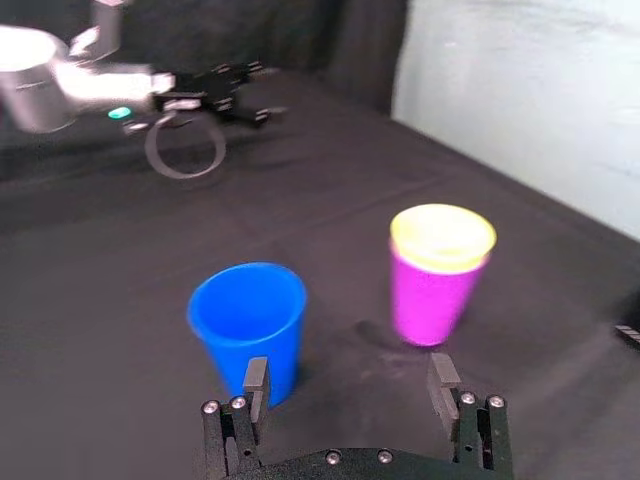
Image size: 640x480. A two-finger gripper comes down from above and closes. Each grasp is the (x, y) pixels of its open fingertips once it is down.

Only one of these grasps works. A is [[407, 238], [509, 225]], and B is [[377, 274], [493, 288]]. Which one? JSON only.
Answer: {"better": "B", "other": "finger_hits_object"}

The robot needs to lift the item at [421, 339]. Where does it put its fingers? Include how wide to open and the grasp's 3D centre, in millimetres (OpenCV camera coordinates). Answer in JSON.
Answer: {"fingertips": [[374, 252], [495, 281]], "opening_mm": 85, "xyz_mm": [77, 14, 279]}

